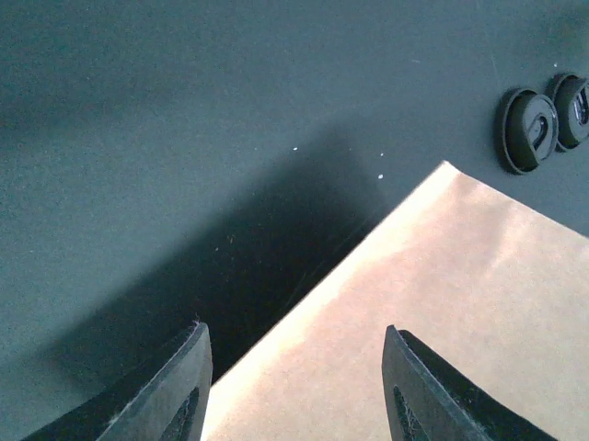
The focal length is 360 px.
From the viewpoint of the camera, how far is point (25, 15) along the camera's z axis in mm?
168

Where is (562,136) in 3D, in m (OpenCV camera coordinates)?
(0.300, -0.097, 0.400)

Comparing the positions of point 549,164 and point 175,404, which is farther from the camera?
point 549,164

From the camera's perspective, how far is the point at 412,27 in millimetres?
288

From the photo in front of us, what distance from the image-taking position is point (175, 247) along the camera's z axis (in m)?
0.213

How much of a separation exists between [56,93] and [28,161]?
1.43 inches

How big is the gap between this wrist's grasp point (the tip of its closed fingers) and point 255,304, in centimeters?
15.1

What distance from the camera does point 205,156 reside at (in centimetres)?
21.6

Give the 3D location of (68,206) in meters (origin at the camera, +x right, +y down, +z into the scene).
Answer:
(-0.116, -0.009, 0.184)

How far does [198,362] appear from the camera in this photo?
0.088 metres

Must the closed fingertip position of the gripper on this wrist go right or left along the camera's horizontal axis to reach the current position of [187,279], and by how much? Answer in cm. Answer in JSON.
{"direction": "left", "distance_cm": 6.6}

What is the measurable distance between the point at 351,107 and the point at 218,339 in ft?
0.614

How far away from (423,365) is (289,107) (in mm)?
201

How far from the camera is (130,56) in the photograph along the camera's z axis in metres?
0.191

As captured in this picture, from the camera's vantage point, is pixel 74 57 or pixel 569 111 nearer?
pixel 74 57

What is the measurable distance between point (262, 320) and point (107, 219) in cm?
11.7

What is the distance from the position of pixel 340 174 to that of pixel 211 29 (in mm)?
127

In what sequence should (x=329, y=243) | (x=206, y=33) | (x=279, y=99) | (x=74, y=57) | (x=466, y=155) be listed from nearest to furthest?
(x=74, y=57)
(x=206, y=33)
(x=279, y=99)
(x=329, y=243)
(x=466, y=155)

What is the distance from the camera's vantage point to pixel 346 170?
26.9 cm

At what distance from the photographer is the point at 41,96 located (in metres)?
0.174

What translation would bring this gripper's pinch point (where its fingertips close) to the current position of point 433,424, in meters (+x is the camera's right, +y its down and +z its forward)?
(0.025, 0.004, -0.030)

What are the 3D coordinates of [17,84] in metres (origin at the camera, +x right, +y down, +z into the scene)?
(-0.131, -0.065, 0.169)

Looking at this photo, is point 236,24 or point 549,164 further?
point 549,164

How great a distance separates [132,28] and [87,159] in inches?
2.92

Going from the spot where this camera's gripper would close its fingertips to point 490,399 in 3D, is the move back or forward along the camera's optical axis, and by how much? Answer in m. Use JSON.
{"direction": "back", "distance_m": 0.037}

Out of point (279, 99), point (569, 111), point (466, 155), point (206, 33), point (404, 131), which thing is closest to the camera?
point (206, 33)

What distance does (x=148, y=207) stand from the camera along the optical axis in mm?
203
